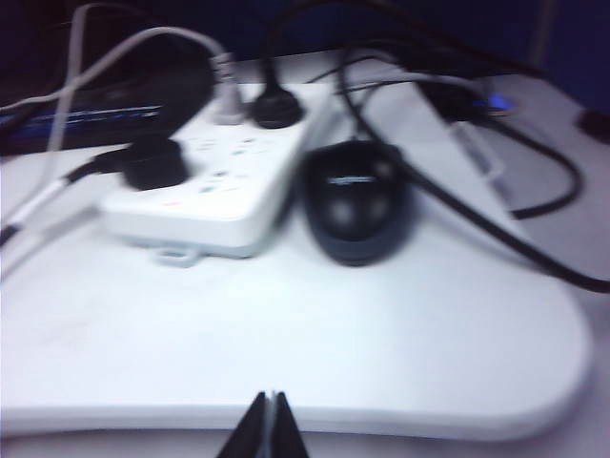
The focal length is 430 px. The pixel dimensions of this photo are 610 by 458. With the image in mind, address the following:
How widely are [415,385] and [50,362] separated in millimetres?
152

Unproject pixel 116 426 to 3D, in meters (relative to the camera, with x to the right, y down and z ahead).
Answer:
(-0.076, 0.078, 0.171)

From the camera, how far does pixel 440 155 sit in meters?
0.294

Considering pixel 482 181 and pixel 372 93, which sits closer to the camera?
pixel 482 181

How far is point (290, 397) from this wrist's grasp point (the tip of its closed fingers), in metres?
0.072

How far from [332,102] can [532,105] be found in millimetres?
269

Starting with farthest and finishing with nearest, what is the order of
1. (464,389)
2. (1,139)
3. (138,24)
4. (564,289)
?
(138,24) → (1,139) → (564,289) → (464,389)

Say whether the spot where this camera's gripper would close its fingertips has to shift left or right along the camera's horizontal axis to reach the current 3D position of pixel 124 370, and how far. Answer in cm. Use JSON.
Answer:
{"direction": "left", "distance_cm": 6.7}

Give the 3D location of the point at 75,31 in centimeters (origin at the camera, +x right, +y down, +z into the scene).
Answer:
(-21.5, -18.0, 39.9)

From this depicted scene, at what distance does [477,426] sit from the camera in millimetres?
150

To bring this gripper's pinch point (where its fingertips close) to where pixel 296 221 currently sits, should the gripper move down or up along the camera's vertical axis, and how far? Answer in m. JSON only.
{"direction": "up", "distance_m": 0.040}

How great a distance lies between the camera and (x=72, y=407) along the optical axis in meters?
0.169

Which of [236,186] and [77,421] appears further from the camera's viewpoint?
[236,186]

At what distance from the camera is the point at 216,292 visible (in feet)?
0.686

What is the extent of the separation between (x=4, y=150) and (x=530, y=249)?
1.296 ft

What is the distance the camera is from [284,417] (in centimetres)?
8.6

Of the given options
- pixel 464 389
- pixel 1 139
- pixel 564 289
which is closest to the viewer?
pixel 464 389

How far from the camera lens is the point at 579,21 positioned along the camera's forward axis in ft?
1.509

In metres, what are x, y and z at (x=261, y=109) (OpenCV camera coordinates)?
(-0.032, -0.077, 0.283)

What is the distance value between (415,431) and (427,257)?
8.6 centimetres

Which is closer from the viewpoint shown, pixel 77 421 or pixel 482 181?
pixel 77 421

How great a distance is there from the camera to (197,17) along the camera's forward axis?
1.628ft

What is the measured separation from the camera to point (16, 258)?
9.67 inches

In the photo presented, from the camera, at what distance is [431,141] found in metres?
0.312

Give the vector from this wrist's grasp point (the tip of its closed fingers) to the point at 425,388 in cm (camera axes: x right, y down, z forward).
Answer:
(5.1, 2.2, 6.4)

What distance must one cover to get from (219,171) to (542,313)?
0.174m

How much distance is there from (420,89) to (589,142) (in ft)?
0.545
